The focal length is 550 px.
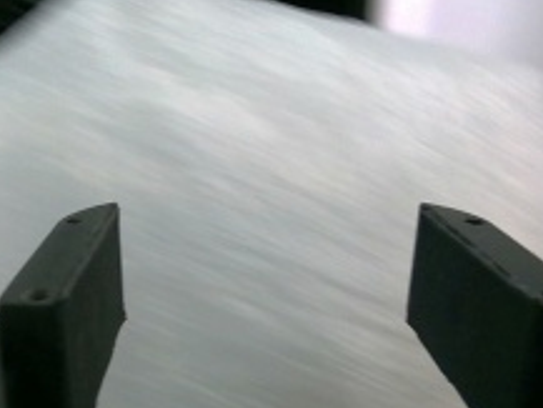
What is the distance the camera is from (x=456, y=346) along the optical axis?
8.8 cm

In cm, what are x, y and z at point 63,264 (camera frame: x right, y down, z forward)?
(-3.3, 1.0, 8.4)

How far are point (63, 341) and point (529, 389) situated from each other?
6.1cm

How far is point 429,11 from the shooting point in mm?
1805

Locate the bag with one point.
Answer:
(253,126)

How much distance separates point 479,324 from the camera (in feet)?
0.267

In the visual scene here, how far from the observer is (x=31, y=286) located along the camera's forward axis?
0.250ft

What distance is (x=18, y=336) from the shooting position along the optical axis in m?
0.072

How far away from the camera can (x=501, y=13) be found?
170.6 centimetres

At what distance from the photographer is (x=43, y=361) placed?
0.072m

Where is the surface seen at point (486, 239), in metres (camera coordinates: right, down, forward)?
(0.033, 0.006, 0.088)

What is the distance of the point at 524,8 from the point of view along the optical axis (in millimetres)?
1672
